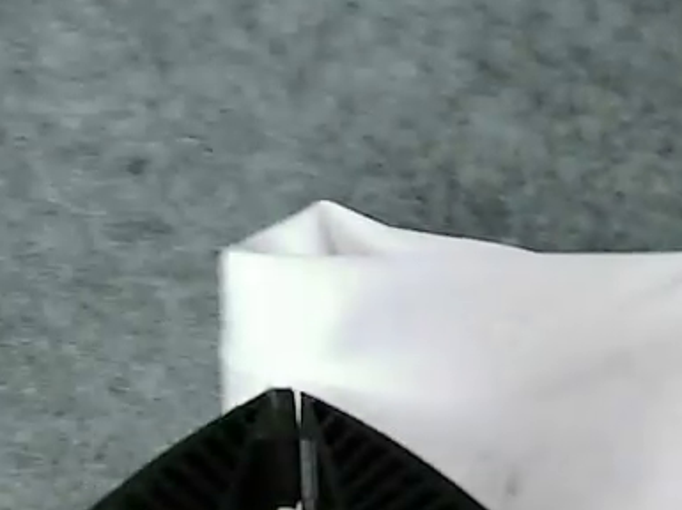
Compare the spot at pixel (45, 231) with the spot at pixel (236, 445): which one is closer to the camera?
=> the spot at pixel (236, 445)
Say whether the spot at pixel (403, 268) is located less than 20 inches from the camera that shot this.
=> yes
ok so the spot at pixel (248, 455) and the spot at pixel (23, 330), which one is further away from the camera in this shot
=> the spot at pixel (23, 330)
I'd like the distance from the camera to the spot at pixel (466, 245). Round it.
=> around 7 inches
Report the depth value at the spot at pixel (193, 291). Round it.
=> around 7 inches
